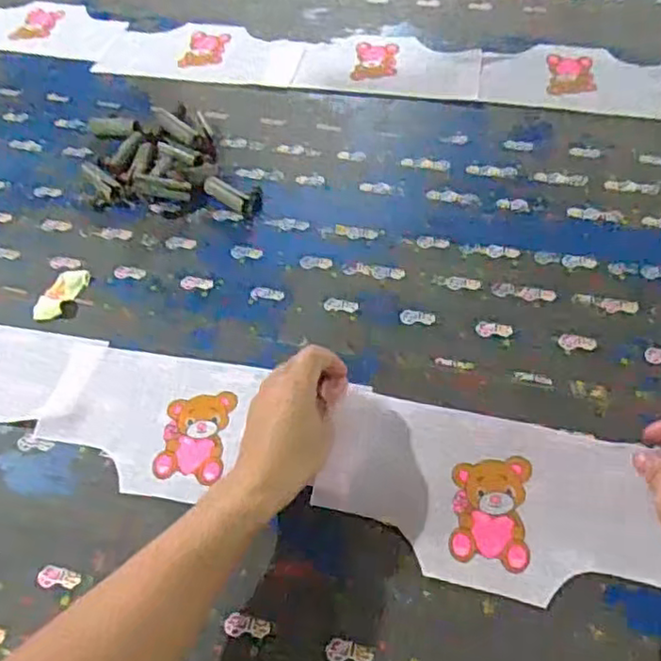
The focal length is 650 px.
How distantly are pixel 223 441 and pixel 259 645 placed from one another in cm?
16.9

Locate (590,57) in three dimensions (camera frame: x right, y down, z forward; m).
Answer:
(0.339, -0.355, 0.840)

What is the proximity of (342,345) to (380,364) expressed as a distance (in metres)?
0.043

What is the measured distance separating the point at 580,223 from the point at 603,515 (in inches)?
12.76

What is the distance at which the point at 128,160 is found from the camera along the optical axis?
772 mm

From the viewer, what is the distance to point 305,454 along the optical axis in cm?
48.5

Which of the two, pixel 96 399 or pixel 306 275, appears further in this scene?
pixel 306 275

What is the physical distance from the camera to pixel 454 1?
37.74 inches

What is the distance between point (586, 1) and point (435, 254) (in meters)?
0.531

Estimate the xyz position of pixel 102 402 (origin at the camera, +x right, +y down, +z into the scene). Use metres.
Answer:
(-0.211, 0.066, 0.596)

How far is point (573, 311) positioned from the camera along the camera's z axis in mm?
625

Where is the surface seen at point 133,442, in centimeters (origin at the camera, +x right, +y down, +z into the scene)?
(-17.4, 9.8, 56.9)

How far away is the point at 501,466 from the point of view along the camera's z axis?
20.75 inches

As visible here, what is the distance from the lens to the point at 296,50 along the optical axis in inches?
35.97

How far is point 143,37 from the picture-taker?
0.938 metres

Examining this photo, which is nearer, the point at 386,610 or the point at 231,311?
the point at 386,610

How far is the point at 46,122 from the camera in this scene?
85.3 cm

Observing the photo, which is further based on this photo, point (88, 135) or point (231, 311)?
point (88, 135)

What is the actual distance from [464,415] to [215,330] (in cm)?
25.5

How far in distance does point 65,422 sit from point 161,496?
0.395ft

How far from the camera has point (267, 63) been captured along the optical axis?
2.942 feet

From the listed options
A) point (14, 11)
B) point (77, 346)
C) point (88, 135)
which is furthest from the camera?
point (14, 11)

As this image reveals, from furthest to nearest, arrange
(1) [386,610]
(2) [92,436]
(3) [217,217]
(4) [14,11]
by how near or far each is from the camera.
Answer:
1. (4) [14,11]
2. (3) [217,217]
3. (2) [92,436]
4. (1) [386,610]
